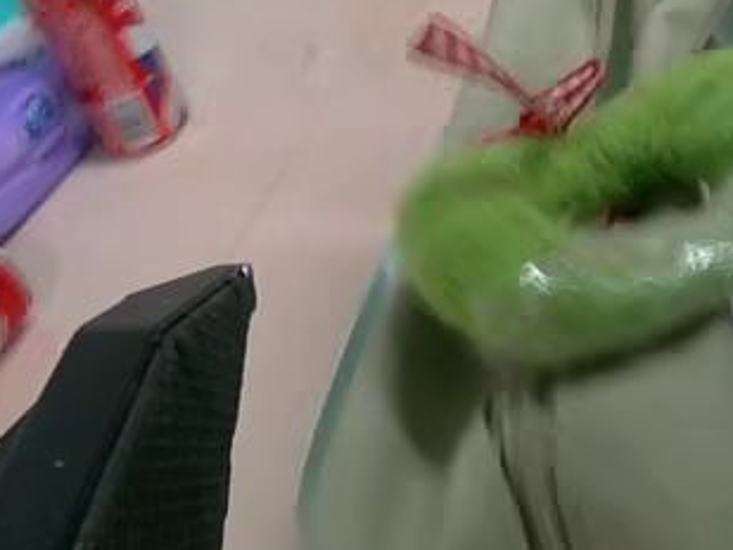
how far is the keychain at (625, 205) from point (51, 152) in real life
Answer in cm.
About 42.5 cm

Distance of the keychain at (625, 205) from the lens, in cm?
About 15.8 cm

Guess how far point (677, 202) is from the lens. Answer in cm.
About 15.5 cm

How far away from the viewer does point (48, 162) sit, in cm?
About 51.9 cm

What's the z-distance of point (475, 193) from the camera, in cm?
About 15.0 cm

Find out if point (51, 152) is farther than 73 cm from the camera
No

